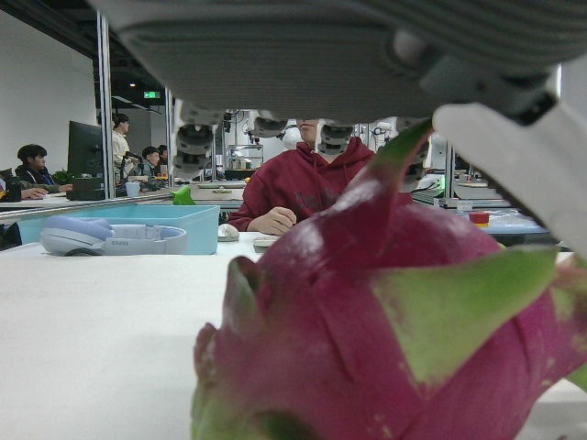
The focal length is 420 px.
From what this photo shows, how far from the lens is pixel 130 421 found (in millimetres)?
193

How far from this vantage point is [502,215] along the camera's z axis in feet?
2.535

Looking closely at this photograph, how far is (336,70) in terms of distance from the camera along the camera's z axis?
8.8 cm

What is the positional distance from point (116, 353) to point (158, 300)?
4.05 inches

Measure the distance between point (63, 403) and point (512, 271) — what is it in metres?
0.211

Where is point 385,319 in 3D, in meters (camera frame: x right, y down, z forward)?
(0.022, 0.024, 0.102)

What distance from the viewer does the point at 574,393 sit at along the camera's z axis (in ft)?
0.693

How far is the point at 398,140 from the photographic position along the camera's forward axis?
0.144 metres

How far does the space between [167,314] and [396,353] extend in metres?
0.264

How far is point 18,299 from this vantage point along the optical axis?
0.370 m

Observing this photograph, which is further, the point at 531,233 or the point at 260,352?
the point at 531,233

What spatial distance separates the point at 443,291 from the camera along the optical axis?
10.1cm

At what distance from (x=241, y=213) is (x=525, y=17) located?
1385 mm

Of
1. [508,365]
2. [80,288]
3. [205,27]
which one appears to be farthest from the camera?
[80,288]

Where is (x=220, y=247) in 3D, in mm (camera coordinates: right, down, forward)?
(-177, 68, 1006)

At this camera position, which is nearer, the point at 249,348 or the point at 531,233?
the point at 249,348

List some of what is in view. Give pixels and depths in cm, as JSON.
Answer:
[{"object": "dragon fruit", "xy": [385, 331], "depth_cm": 10.0}]

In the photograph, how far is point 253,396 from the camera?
4.17 inches
